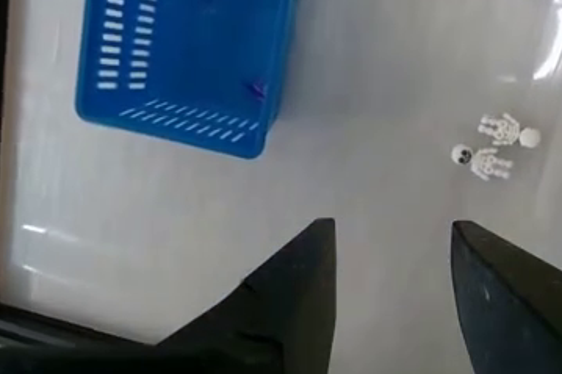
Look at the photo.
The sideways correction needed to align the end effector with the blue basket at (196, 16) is 0.108 meters to the left.
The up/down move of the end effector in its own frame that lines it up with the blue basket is 0.028 meters up.
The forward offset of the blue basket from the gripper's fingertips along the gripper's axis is 0.233 meters.
